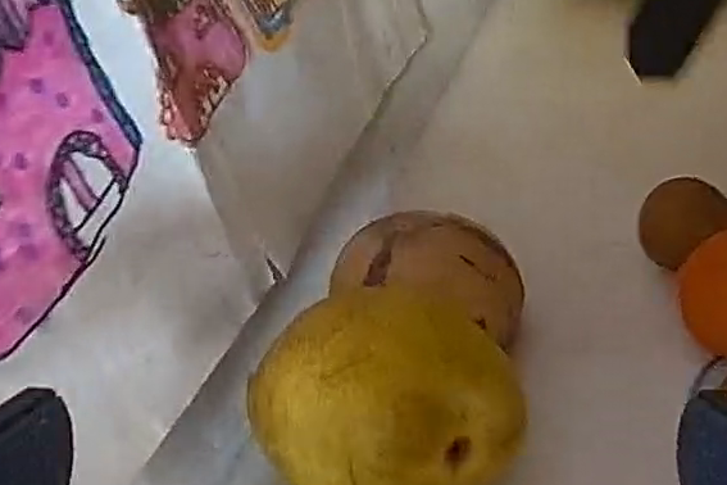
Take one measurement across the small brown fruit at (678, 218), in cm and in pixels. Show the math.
Actual size ~ 2.7 cm
Opposite edges: (641, 247), (718, 190)
Size in the image = sqrt((718 - 641)**2 + (247 - 190)**2) = 96 px
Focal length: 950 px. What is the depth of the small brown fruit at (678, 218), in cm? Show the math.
Depth = focal length * actual size / size in the image = 950 * 2.7 / 96 = 26.7 cm
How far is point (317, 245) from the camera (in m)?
0.297
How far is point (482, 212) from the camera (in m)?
0.318
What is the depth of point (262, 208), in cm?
25.7
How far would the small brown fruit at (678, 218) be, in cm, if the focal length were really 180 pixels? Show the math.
Depth = focal length * actual size / size in the image = 180 * 2.7 / 96 = 5.1 cm
